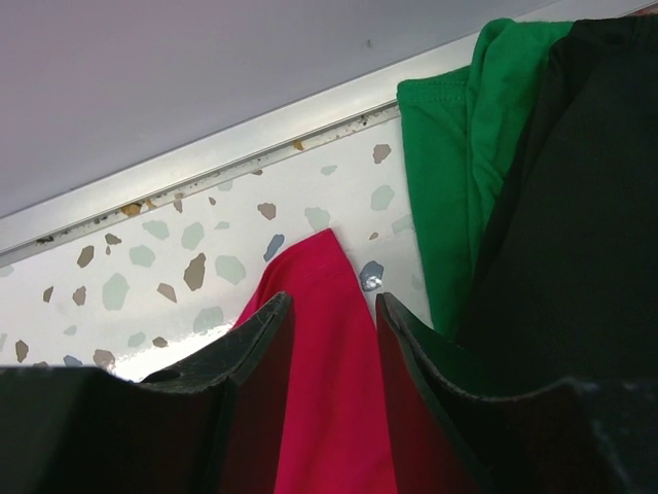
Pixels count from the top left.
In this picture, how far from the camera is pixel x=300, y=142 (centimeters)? 23.9 centimeters
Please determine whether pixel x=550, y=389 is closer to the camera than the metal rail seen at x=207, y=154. yes
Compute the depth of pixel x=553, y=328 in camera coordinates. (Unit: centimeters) 14.9 centimeters
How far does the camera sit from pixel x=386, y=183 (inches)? 8.2 inches
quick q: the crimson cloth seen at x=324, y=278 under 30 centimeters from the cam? yes
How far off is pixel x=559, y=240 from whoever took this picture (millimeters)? 145 millimeters
